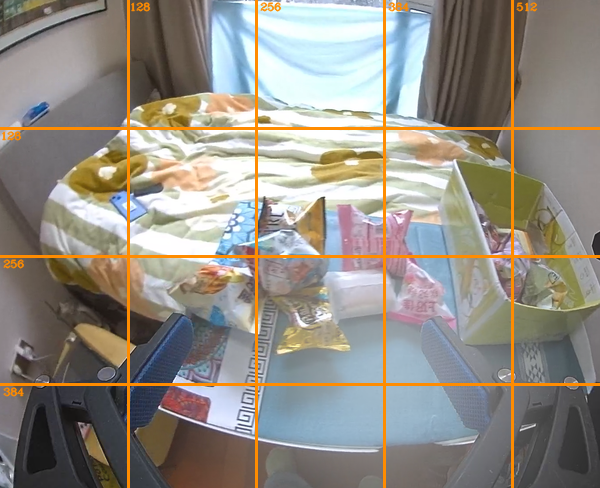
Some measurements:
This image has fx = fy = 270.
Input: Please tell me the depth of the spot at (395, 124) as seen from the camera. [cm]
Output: 105.9
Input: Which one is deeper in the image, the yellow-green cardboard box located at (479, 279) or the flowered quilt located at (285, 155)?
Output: flowered quilt
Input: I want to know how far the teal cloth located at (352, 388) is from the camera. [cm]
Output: 28.5
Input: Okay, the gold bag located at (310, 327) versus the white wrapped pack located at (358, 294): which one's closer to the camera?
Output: gold bag
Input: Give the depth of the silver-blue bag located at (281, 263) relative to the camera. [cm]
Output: 32.5
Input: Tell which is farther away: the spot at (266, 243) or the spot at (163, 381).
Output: spot at (266, 243)
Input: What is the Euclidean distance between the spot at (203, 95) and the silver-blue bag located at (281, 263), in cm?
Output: 110.2
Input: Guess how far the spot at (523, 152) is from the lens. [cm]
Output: 90.9
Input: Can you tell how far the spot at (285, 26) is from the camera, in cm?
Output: 106.1
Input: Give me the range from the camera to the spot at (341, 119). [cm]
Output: 105.3
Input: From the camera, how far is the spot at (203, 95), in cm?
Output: 105.9
